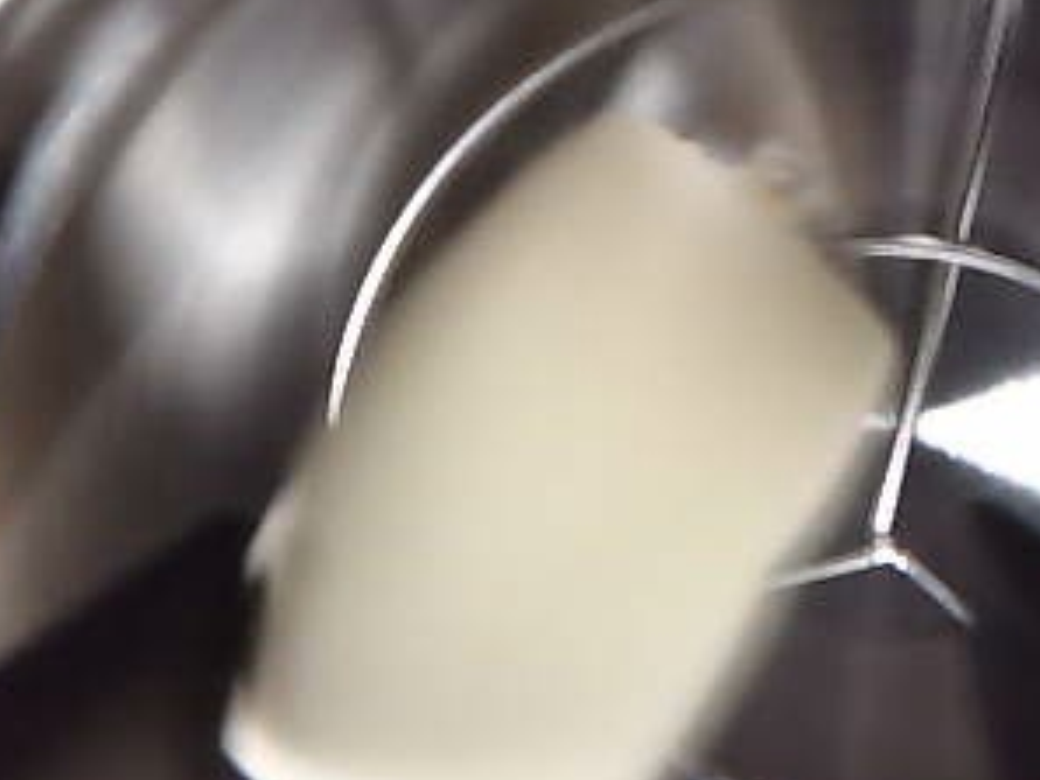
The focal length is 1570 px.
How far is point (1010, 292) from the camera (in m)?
0.156
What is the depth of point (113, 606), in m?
0.104
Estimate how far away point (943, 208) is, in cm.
15.4
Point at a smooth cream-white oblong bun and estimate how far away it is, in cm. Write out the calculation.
Position in the image: (600, 414)
Opposite edges: (341, 412), (749, 637)
Span in pixels = √((749 − 341)² + (637 − 412)²) = 466 px
Real span ≈ 3.3 cm
Depth = focal length × real span ÷ span in pixels = 1570 × 3.3 ÷ 466 = 11.1 cm
